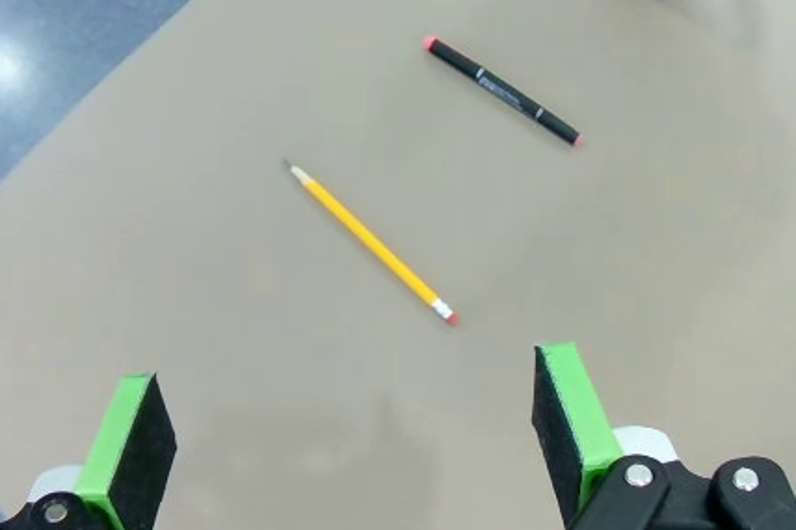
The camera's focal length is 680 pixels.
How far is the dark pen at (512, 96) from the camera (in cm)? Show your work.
Real span ~ 13.2 cm
Edges: (429, 41), (577, 140)
Span in pixels = sqrt((577 - 429)**2 + (140 - 41)**2) = 178 px
Depth = focal length * real span / span in pixels = 680 * 13.2 / 178 = 50.4 cm
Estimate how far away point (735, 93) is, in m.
0.481
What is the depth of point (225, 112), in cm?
48.8
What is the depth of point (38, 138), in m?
1.549
